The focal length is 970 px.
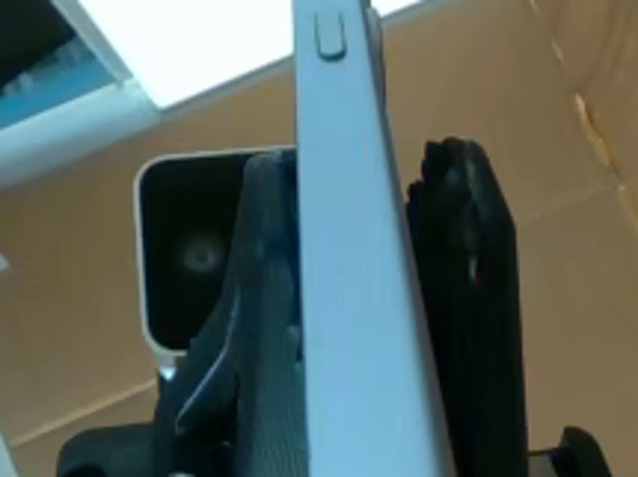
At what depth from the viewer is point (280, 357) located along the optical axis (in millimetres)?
96

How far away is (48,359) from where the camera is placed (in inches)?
33.32

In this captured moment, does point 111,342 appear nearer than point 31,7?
No

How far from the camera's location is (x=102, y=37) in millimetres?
776

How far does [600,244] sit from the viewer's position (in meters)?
0.808

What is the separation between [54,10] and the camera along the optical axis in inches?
30.81

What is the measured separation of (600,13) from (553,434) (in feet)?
1.113

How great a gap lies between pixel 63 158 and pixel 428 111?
1.082ft

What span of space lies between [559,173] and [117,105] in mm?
399

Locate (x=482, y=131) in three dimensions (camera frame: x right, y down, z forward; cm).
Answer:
(14.5, -9.4, 84.4)

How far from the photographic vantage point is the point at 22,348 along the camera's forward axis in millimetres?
852

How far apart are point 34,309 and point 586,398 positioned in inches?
18.90

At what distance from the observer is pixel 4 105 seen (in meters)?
0.906

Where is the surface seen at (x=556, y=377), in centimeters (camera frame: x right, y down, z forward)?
(20.0, 11.7, 79.2)

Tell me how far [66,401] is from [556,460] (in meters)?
0.722

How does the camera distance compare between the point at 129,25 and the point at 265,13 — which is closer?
the point at 129,25

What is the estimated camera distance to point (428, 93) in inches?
33.76

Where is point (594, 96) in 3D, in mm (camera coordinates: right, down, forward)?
(233, -120, 800)

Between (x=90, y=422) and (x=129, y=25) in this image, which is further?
(x=90, y=422)

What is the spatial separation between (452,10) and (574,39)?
4.90 inches

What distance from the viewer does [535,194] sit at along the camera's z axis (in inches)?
32.51
